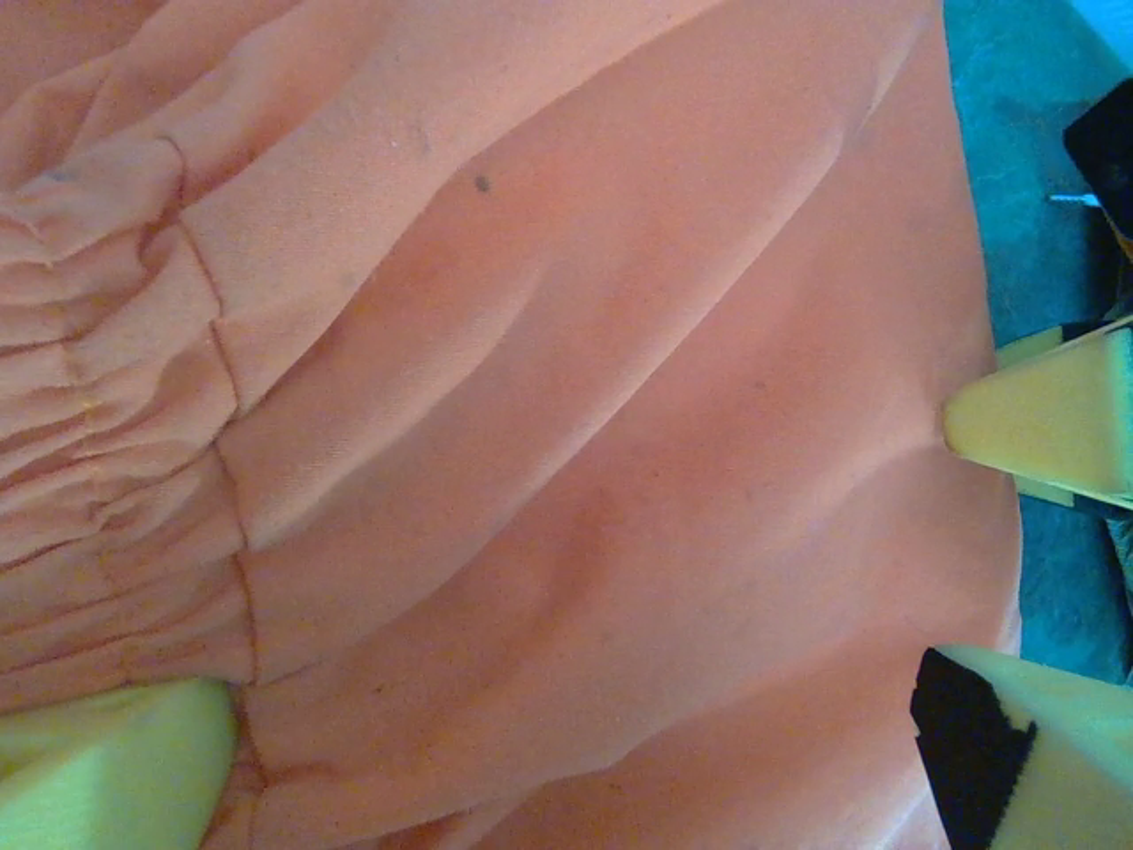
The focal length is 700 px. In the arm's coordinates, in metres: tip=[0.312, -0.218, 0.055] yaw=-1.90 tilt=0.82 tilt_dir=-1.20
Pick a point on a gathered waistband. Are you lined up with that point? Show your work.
Gathered waistband: at (107, 443)
Going straight down, the gripper lands at: (514, 663)
Gap right in the image ≈ -0.051 m
Gap up in the image ≈ 0.033 m
Image right, in the arm's axes = (cos(yaw), sin(yaw)) = (cos(-1.90), sin(-1.90)) = (-0.323, -0.946)
Image up, in the arm's axes = (-sin(yaw), cos(yaw)) = (0.946, -0.323)
Move = gap right × image right + gap up × image up = -0.051 × (-0.323, -0.946) + 0.033 × (0.946, -0.323) = (0.048, 0.038) m
Target = tip + move = (0.312, -0.218) + (0.048, 0.038) = (0.360, -0.180) m
Length of the move = √(0.048² + 0.038²) = 0.061 m
Lined up (within 0.02 m)? 0.061 ≥ 0.02, so no
